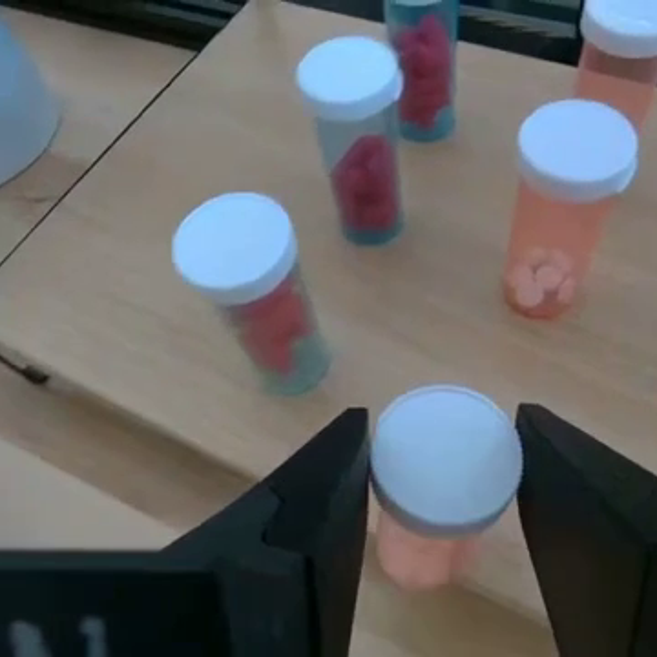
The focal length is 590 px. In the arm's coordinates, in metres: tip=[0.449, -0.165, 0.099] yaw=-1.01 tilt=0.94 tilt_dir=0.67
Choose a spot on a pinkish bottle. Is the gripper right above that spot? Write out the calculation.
Pinkish bottle: pixel (435, 484)
Where the gripper would land: (442, 432)
Offset right in the image ~ -0.001 m
Offset up in the image ~ -0.016 m
Image right, in the arm's axes = (cos(yaw), sin(yaw)) = (cos(-1.01), sin(-1.01)) = (0.532, -0.847)
Image up, in the arm's axes = (-sin(yaw), cos(yaw)) = (0.847, 0.532)
Move = offset right * image right + offset up * image up = -0.001 * (0.532, -0.847) + (-0.016) * (0.847, 0.532) = (-0.014, -0.008) m
Target = tip + move = (0.449, -0.165) + (-0.014, -0.008) = (0.435, -0.173) m
Distance to move = sqrt((-0.014)**2 + (-0.008)**2) = 0.016 m
Lined up (within 0.02 m)? 0.016 < 0.02, so yes
